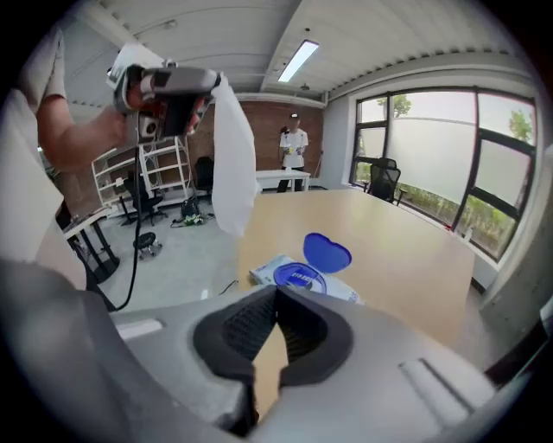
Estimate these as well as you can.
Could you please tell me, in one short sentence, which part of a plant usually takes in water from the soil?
The roots usually take in water from the soil.
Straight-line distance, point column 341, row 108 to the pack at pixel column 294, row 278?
About 4.46 meters
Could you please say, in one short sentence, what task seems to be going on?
A white wipe seems to be being pulled out of a pack on the table.
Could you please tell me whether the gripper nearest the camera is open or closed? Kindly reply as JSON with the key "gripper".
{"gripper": "open"}
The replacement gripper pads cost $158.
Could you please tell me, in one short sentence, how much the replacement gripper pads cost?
The replacement gripper pads cost $158.
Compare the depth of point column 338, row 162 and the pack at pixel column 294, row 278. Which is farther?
Point column 338, row 162
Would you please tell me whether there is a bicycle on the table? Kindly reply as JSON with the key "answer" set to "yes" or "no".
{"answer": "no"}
